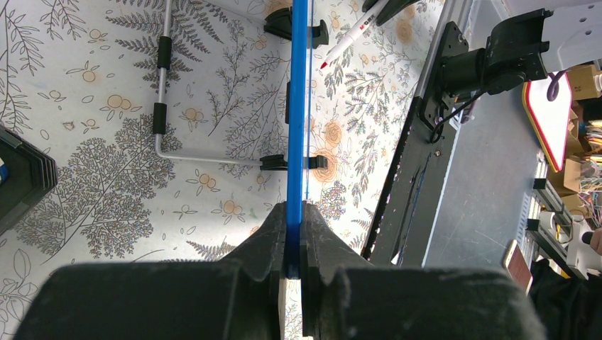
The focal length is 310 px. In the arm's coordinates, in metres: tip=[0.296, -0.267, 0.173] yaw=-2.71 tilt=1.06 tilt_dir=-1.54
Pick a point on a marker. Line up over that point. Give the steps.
Marker: pixel (360, 26)
Where the gripper would land: (199, 201)
Error right in the image ~ 0.096 m
Error up in the image ~ 0.146 m
Image right, in the arm's axes = (cos(yaw), sin(yaw)) = (cos(-2.71), sin(-2.71)) = (-0.908, -0.418)
Image up, in the arm's axes = (-sin(yaw), cos(yaw)) = (0.418, -0.908)
Move = error right * image right + error up * image up = 0.096 * (-0.908, -0.418) + 0.146 * (0.418, -0.908) = (-0.026, -0.173) m
Goal = tip + move = (0.296, -0.267) + (-0.026, -0.173) = (0.270, -0.440) m
Length of the move = sqrt((-0.026)**2 + (-0.173)**2) = 0.175 m
Lined up to begin with (within 0.02 m)? 0.175 >= 0.02, so no
